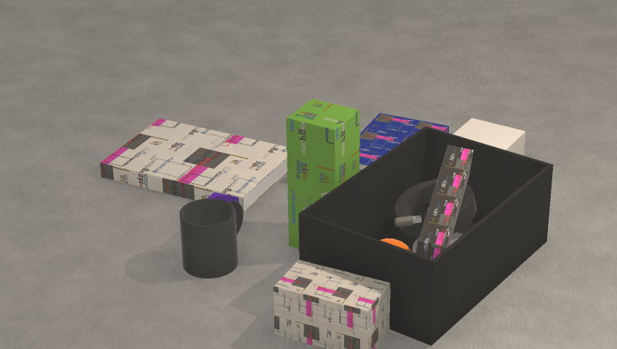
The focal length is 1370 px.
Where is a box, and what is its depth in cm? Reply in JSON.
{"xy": [331, 307], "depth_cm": 163.9}
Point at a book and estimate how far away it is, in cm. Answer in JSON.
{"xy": [197, 163], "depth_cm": 204.9}
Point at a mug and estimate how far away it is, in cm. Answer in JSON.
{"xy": [210, 237], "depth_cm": 178.6}
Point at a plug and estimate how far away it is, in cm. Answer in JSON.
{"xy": [407, 220], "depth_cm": 180.4}
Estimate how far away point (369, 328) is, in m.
1.64
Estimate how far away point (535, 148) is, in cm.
213.0
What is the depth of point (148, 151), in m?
2.08
